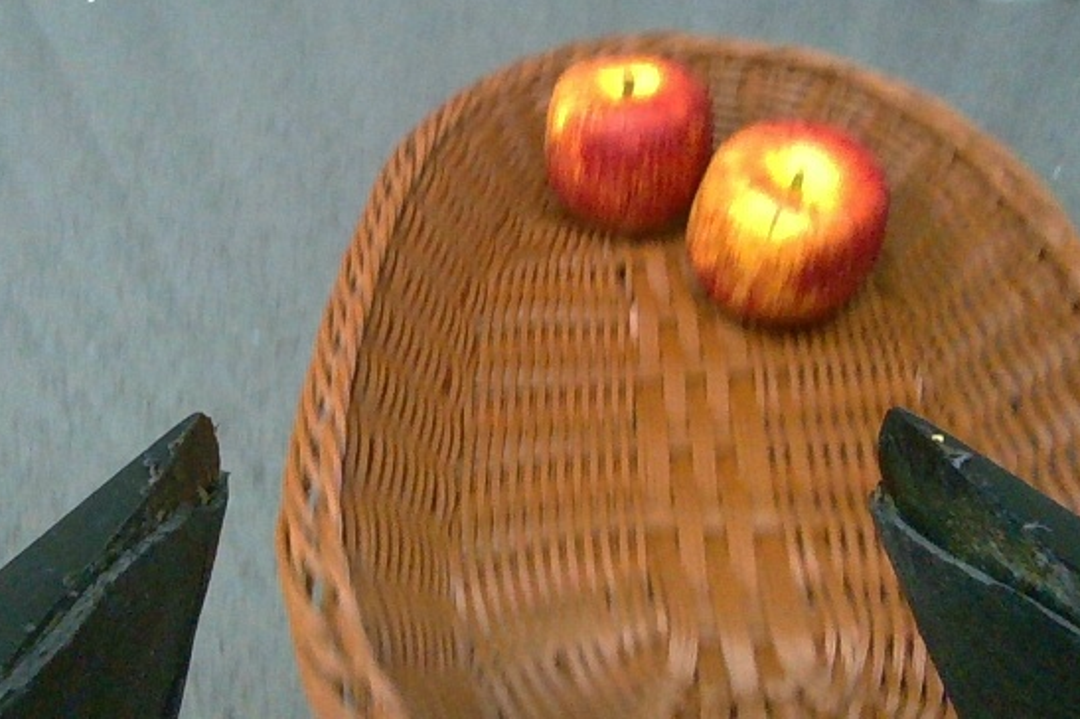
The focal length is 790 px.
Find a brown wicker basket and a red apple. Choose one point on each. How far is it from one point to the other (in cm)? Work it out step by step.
Brown wicker basket: at (575, 492), depth ≈ 26.0 cm
Red apple: at (628, 141), depth ≈ 29.4 cm
Difference across the image ≈ 12.3 cm
Depth difference = 29.4 - 26.0 = 3.4 cm
Distance = √(difference across the image² + depth difference²) = √(12.3² + 3.4²) = 12.8 cm
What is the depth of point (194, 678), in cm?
23.7
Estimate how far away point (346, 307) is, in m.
0.256
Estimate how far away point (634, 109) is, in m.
0.299
